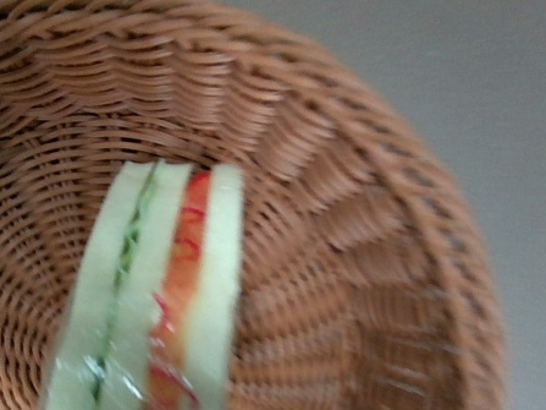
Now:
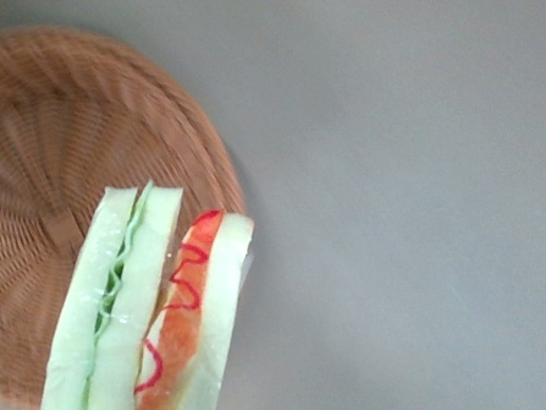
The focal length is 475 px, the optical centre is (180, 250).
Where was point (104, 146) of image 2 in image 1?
hidden
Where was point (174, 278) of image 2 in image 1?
moved
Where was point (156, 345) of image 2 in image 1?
moved
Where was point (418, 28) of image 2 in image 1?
out of view
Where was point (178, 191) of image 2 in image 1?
moved
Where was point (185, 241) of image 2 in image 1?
moved
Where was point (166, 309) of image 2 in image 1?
moved
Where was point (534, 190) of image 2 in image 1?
out of view
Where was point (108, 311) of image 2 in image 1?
moved
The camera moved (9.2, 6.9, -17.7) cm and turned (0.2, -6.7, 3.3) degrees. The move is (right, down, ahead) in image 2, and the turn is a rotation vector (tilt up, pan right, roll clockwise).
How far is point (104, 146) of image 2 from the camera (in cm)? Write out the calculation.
Match in image 1: hidden, so can't triangulate
Depth ≈ 37.0 cm
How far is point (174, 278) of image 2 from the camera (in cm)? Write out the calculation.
Match in image 1: it moved, so can't triangulate
Depth ≈ 13.2 cm
